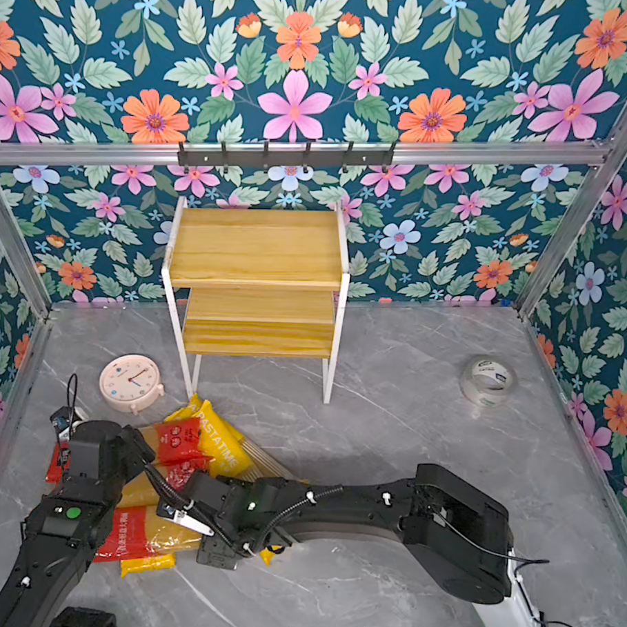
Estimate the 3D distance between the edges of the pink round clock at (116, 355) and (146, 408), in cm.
14.7
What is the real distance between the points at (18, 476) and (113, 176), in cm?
61.2
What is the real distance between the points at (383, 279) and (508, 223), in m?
0.286
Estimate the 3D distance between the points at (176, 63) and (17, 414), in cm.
75.7
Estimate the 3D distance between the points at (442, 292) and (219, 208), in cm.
58.8
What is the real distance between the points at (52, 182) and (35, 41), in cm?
26.1
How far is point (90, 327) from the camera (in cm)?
119.9
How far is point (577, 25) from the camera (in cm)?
79.2
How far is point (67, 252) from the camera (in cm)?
115.0
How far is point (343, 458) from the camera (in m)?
0.979
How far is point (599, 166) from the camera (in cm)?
95.3
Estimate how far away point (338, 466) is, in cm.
94.7
